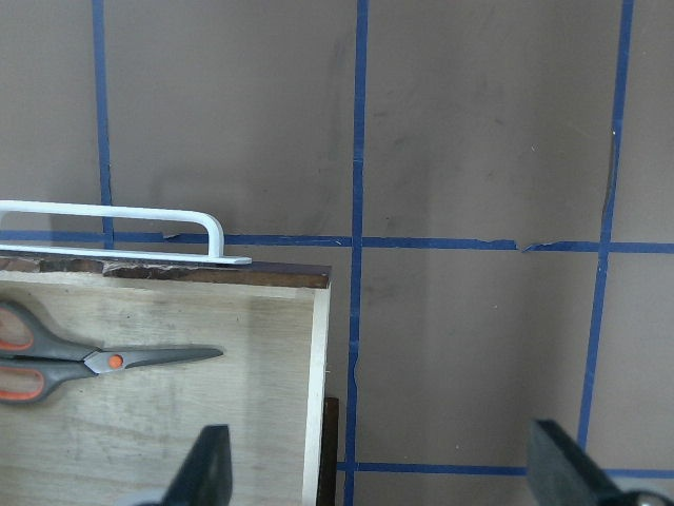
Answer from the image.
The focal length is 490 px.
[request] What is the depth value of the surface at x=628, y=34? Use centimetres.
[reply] The surface at x=628, y=34 sits about 44.1 cm away.
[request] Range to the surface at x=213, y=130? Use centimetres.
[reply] Its depth is about 46.4 cm.
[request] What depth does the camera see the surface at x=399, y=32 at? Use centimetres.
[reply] 44.6 cm, roughly.
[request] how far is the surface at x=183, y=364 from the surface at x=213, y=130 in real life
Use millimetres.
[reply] approx 222 mm
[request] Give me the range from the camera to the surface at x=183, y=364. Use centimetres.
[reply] Looks like 36.8 cm.
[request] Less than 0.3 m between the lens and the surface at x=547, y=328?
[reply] no
